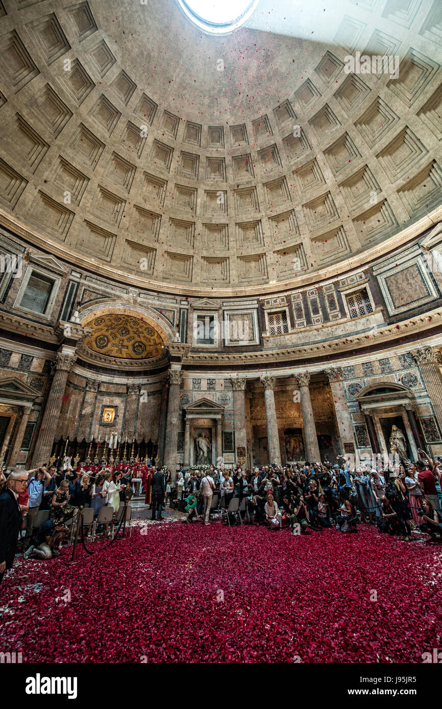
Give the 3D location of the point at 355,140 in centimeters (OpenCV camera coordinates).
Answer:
(1076, -1706, 2181)

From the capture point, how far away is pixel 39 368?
664 inches

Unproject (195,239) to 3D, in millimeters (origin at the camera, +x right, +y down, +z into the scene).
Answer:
(-2396, -10697, 25438)

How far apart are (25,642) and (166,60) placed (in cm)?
3404

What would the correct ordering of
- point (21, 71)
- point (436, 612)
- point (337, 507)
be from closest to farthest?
point (436, 612)
point (337, 507)
point (21, 71)

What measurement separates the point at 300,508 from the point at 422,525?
11.3 feet

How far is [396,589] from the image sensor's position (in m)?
4.36

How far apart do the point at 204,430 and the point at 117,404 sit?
7572 mm

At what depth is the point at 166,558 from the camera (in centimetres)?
609

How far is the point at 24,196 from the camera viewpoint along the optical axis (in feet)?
60.9

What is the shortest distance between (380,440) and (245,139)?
27905 mm

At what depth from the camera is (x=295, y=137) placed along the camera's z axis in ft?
80.0

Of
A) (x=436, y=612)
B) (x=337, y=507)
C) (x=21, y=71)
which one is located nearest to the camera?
(x=436, y=612)

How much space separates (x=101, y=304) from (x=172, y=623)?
19856 millimetres

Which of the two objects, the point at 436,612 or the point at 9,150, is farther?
the point at 9,150

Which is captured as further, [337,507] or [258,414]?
[258,414]

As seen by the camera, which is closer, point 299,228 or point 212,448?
point 212,448

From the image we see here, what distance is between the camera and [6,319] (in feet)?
51.7

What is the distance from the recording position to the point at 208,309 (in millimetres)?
23922

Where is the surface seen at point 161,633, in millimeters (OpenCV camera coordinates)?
(-713, 3324, 3256)

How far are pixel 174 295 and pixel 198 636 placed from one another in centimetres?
2228

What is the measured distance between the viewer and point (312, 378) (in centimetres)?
2205

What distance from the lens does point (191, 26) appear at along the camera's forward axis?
886 inches
